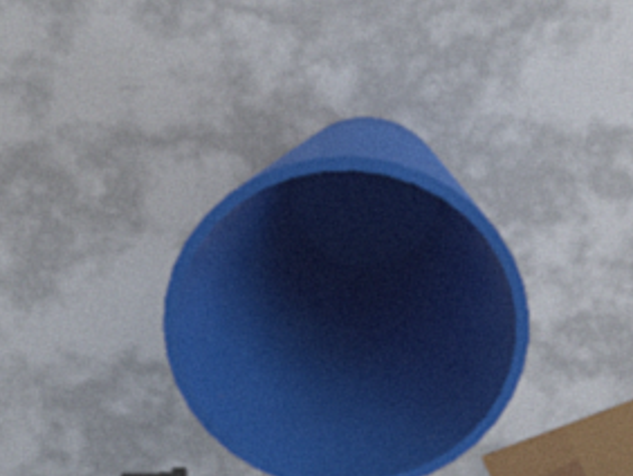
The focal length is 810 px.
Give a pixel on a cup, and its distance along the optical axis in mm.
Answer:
[346,315], 264 mm

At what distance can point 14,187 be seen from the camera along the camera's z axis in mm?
303

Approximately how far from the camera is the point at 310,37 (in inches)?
10.84

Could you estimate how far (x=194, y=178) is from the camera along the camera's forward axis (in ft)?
0.969

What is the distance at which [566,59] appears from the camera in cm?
26.9

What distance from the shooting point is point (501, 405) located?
18.6 centimetres

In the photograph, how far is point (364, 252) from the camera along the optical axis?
29.4cm

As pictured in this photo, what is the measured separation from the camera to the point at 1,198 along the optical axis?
12.00 inches

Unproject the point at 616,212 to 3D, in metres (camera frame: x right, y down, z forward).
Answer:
(0.109, -0.009, 0.284)

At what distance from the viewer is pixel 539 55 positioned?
0.269 metres
